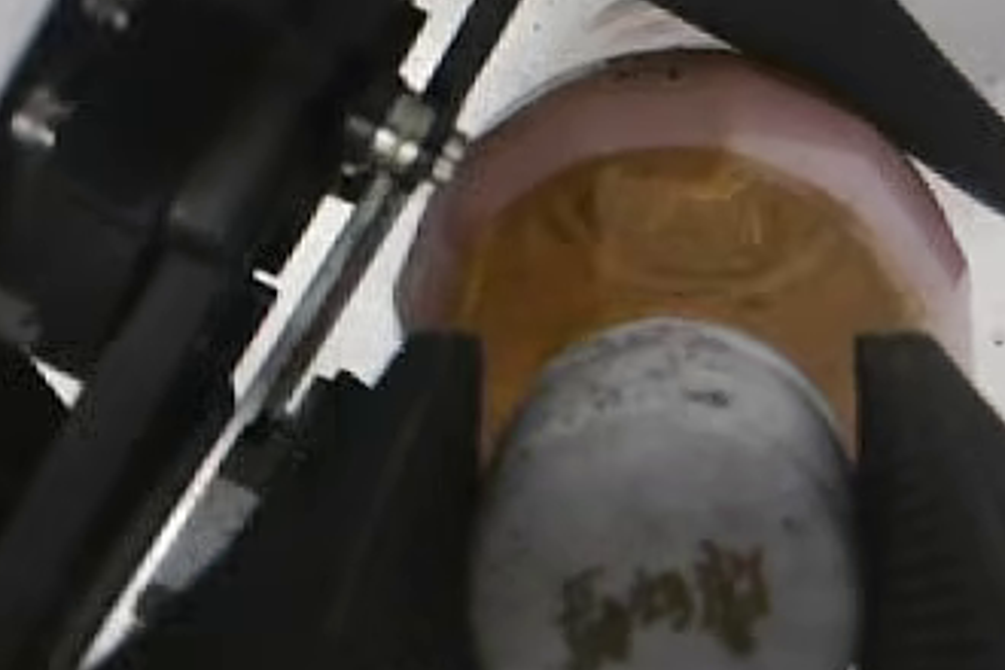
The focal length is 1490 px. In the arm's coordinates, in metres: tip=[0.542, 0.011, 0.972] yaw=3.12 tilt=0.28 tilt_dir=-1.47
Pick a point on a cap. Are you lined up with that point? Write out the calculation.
Cap: at (659, 595)
Going straight down, the gripper lands at: (675, 453)
Error right in the image ≈ 0.000 m
Error up in the image ≈ -0.002 m
Image right, in the arm's axes = (cos(yaw), sin(yaw)) = (cos(3.12), sin(3.12)) = (-1.000, 0.022)
Image up, in the arm's axes = (-sin(yaw), cos(yaw)) = (-0.022, -1.000)
Move = error right · image right + error up · image up = 0.000 · (-1.000, 0.022) + (-0.002) · (-0.022, -1.000) = (0.000, 0.002) m
New position = tip + move = (0.542, 0.011) + (0.000, 0.002) = (0.542, 0.013) m
Distance to move = √(0.000² + 0.002²) = 0.002 m
Lined up (within 0.02 m)? 0.002 < 0.02, so yes
